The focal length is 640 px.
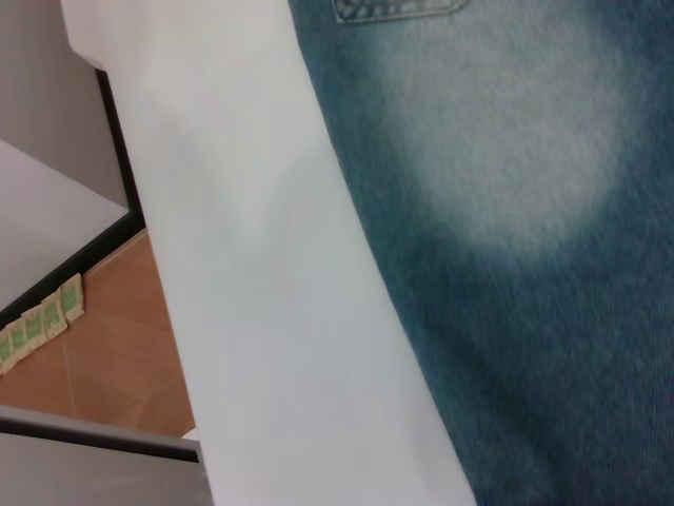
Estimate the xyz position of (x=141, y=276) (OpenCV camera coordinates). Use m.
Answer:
(-0.465, 0.051, 1.469)

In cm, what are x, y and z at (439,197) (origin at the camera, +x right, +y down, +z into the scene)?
(3.9, -2.3, 26.3)

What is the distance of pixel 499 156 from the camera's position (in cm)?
25.8

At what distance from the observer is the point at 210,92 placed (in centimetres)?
36.3

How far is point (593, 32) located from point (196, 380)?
226 mm

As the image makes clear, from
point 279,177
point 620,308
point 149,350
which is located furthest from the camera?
point 149,350

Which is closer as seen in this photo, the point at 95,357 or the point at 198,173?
the point at 198,173

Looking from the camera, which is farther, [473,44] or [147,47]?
[147,47]

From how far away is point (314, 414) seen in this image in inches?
10.16

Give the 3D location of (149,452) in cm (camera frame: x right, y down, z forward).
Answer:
(-19.6, 20.0, 64.8)

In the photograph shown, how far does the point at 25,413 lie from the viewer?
55.9cm

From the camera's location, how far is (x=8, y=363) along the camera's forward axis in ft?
5.260

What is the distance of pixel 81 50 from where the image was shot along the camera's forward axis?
45.2 cm

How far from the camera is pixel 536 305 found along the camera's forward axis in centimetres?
22.9

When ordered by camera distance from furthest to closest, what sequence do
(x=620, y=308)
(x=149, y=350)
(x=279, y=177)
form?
(x=149, y=350), (x=279, y=177), (x=620, y=308)

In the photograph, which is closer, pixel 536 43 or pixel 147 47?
pixel 536 43

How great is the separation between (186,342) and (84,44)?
0.856ft

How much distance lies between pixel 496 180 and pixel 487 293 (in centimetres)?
4.7

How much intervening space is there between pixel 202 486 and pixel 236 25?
49.2cm

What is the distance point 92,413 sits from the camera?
4.615 ft

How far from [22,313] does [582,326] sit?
1690 mm

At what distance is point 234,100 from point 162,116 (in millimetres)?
54

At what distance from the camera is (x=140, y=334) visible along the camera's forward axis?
1.409m
